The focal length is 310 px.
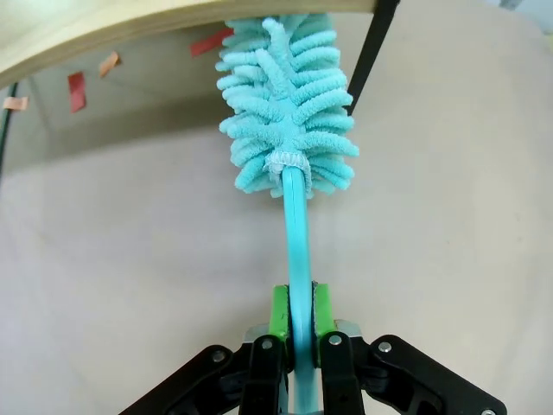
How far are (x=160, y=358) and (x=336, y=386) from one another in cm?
21.2

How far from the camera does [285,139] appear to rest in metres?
0.133

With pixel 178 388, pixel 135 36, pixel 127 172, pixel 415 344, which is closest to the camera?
pixel 178 388

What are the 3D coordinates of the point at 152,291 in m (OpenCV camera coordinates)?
(-0.109, 0.068, 0.249)

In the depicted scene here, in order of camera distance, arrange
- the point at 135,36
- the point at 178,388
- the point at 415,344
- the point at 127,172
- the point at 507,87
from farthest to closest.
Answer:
1. the point at 507,87
2. the point at 127,172
3. the point at 415,344
4. the point at 135,36
5. the point at 178,388

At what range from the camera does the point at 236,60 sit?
0.143 metres

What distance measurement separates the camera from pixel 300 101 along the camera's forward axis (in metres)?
0.135

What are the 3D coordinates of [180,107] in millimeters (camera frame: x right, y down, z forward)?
(-95, -101, 280)

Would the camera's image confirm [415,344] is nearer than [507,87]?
Yes

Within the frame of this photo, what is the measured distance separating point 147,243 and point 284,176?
17.6 cm

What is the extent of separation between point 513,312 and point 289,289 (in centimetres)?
28.3

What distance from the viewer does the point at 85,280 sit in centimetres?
24.8

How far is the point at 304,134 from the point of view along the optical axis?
0.437 ft

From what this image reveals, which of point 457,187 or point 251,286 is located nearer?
point 251,286

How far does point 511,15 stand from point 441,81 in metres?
0.266

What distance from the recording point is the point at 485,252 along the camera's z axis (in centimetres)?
26.3

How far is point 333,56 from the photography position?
0.452 feet

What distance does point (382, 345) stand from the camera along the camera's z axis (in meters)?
0.097

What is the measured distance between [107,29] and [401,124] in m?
0.260

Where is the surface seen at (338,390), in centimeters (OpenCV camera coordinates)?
(1.7, 5.1, 7.9)

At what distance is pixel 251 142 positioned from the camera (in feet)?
0.453

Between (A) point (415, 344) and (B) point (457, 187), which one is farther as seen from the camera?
(B) point (457, 187)

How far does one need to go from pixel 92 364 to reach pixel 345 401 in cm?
26.6
